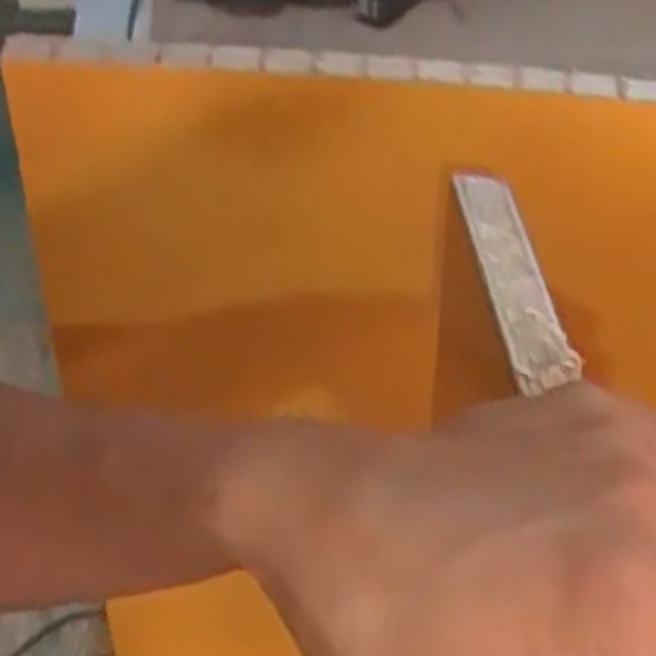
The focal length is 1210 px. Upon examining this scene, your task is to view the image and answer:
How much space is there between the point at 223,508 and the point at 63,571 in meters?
0.10

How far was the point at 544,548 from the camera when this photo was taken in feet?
0.85

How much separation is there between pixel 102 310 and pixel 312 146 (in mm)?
124

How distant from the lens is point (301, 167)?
477 mm

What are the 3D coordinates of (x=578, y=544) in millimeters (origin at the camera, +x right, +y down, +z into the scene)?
(54, 47, 259)

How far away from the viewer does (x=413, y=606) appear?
0.27m

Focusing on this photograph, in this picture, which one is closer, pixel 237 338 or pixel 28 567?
pixel 28 567

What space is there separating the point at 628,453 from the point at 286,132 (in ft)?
0.76

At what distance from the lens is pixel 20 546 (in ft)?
1.23

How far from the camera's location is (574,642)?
0.844 feet

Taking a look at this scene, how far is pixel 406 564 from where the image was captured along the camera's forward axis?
266 millimetres

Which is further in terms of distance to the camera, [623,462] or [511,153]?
[511,153]

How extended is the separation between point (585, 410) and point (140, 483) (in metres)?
0.12

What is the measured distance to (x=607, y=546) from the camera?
0.849 feet

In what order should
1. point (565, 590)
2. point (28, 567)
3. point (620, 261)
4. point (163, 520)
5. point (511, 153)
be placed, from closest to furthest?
point (565, 590), point (163, 520), point (28, 567), point (511, 153), point (620, 261)

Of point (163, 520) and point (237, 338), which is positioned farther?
point (237, 338)

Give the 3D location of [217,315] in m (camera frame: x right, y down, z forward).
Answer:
(-0.047, -0.005, 0.527)

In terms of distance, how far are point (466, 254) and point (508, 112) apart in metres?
0.09

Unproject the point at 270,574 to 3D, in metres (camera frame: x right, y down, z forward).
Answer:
(-0.013, 0.058, 0.284)

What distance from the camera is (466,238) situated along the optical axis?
391 mm

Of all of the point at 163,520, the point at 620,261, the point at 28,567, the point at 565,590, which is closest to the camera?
the point at 565,590

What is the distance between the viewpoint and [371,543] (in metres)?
0.27
